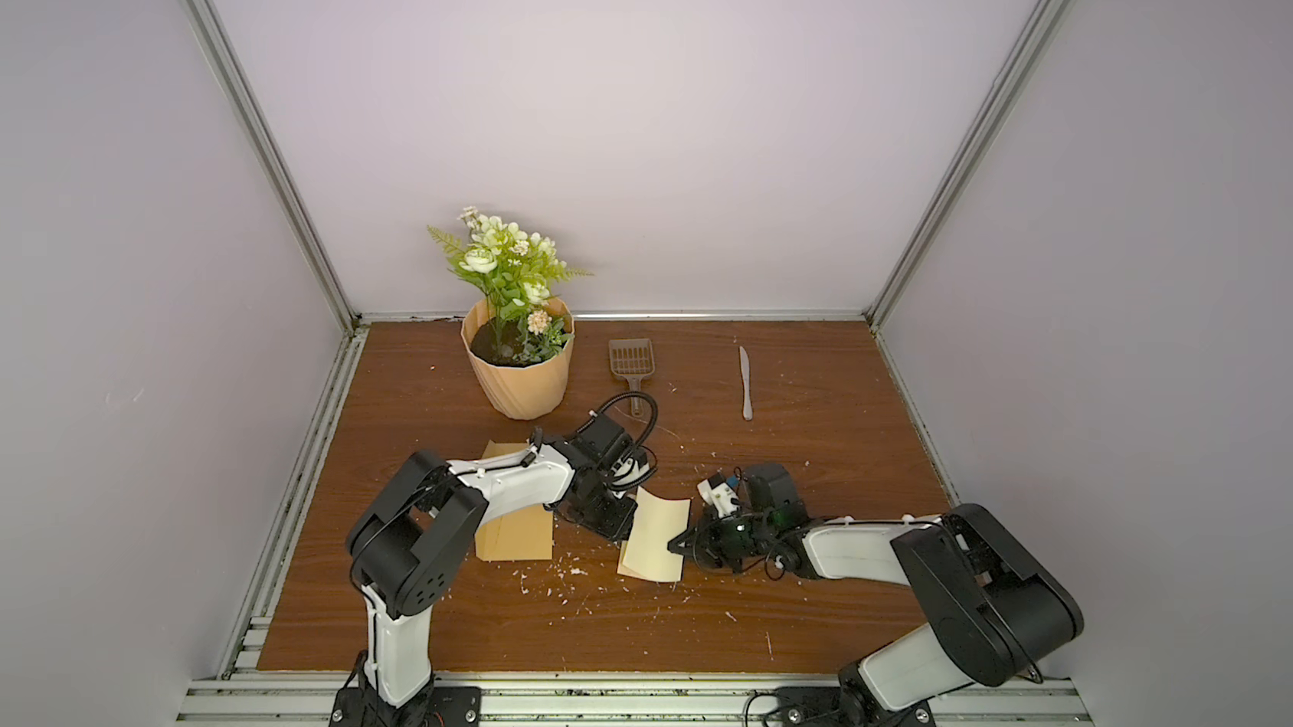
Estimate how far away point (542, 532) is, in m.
0.919
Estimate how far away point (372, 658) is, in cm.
60.5
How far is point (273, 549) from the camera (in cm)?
96.0
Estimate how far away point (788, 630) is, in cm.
82.4
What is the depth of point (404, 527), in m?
0.525
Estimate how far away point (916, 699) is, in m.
0.582
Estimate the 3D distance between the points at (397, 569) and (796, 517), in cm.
52.1
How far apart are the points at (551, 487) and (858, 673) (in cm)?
42.0
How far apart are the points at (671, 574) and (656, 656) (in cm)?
11.9
